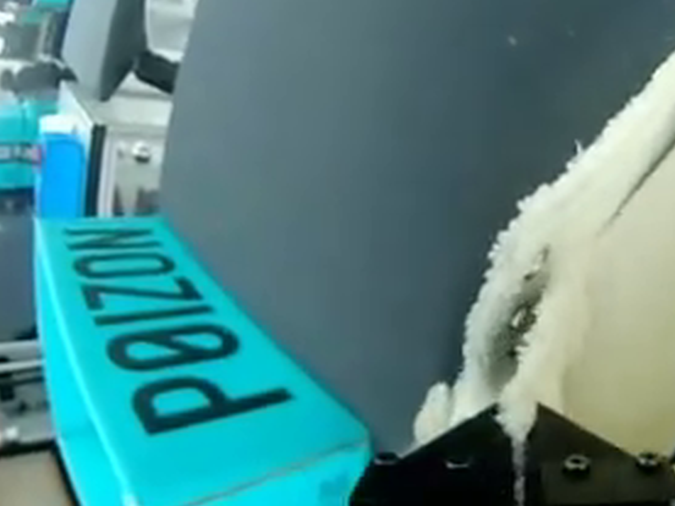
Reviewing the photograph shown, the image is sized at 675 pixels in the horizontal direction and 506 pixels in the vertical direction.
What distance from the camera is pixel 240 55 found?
1.405ft

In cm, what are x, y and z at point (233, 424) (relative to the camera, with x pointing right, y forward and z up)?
(-6.7, 29.2, -9.8)

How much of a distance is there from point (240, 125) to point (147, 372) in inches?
8.35

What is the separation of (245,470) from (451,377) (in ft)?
0.402

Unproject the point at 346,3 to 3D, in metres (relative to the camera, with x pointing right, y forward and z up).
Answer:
(-0.004, 0.314, 0.161)

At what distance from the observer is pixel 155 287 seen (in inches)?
16.68

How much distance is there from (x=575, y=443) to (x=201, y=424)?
239mm

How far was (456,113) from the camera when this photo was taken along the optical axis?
0.245m

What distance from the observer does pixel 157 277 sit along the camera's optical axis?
44.3cm

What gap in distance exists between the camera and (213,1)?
48.9 centimetres

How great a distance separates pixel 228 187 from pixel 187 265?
3.58 inches

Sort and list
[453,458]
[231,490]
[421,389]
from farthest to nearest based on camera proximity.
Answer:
[421,389], [231,490], [453,458]

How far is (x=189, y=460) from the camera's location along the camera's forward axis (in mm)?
255

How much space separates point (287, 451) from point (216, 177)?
26.4 cm

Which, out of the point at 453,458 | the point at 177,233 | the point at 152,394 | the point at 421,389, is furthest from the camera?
the point at 177,233

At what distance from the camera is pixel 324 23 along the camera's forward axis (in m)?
0.332

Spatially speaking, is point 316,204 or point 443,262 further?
point 316,204

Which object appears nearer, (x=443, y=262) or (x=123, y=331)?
(x=443, y=262)

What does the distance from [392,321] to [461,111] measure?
12.1 centimetres

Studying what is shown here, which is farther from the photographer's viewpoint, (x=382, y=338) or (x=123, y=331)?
(x=123, y=331)

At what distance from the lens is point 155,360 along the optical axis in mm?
330

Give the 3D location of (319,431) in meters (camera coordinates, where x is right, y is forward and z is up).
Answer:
(-0.016, 0.301, -0.106)

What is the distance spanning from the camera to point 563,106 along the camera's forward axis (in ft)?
0.650
